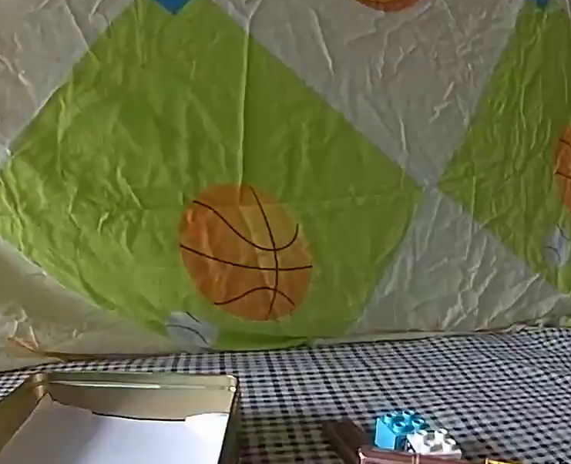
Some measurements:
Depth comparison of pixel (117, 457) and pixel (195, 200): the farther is pixel (195, 200).
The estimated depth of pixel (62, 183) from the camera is 474 millimetres.
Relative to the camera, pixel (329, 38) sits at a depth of 543 millimetres.
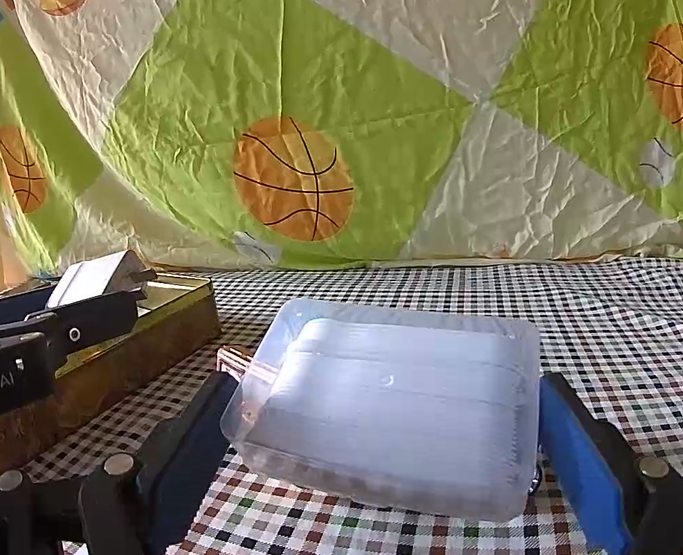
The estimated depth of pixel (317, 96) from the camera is 484 millimetres.
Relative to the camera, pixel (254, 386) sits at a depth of 118 millimetres.
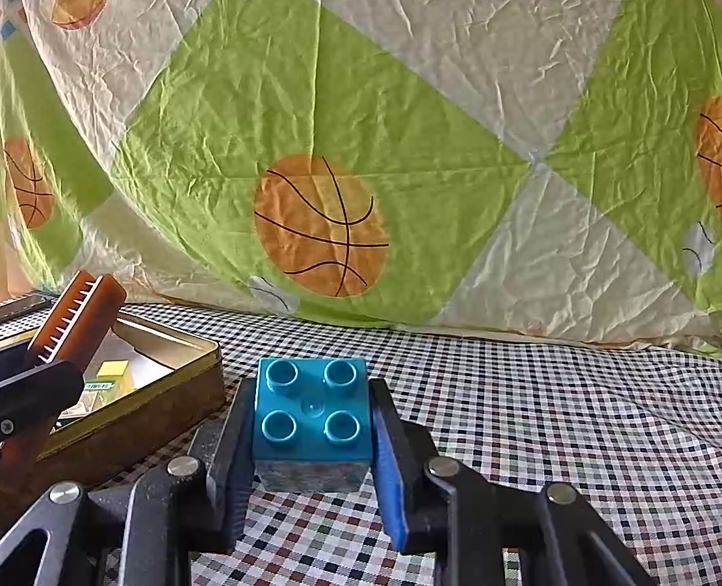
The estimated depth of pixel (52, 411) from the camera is 103 millimetres.
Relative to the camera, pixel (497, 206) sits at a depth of 404 millimetres.
